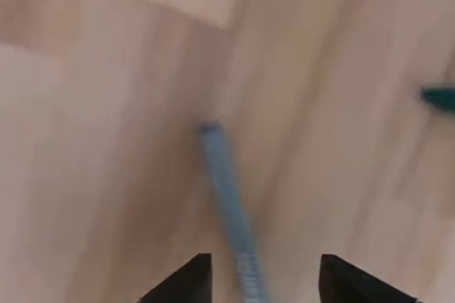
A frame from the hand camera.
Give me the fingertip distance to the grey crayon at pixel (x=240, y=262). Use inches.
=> I'd put it at 0.6 in.
